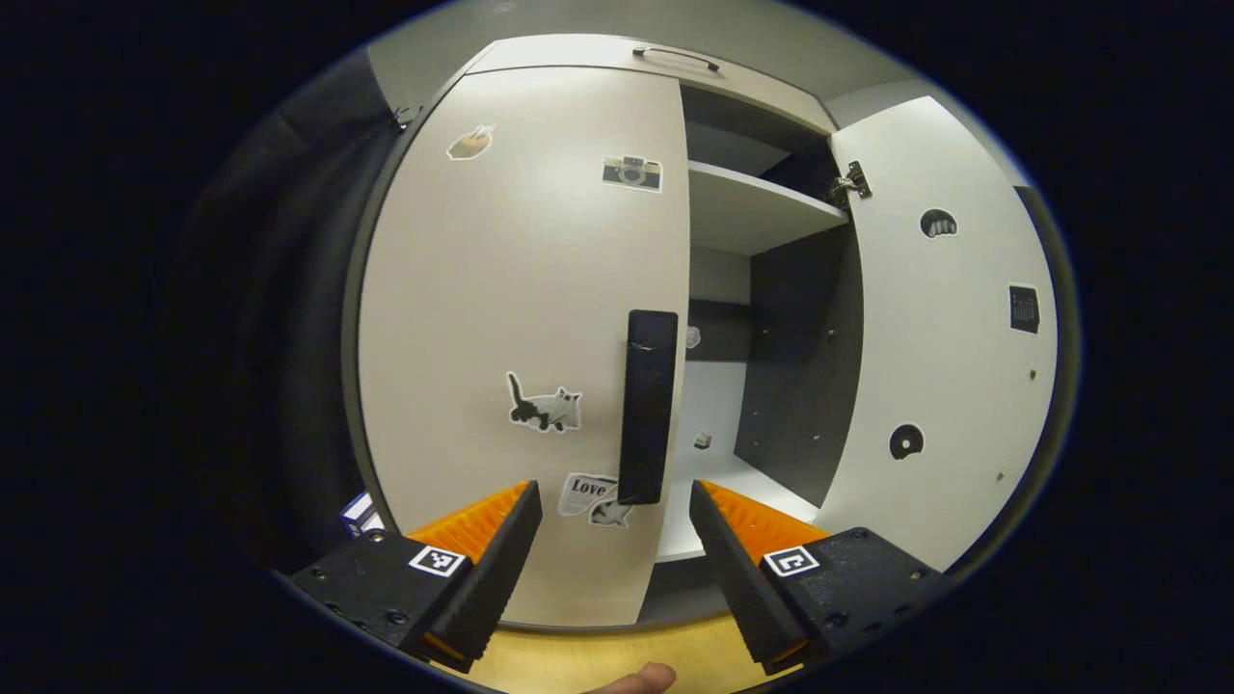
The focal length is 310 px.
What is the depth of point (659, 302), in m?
0.21
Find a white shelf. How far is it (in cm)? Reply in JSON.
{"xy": [752, 206], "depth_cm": 31.2}
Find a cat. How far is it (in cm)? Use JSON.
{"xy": [545, 404], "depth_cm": 20.1}
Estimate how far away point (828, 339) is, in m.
0.33
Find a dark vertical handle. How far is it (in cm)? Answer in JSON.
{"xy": [649, 404], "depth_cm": 18.0}
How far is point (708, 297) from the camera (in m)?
0.53
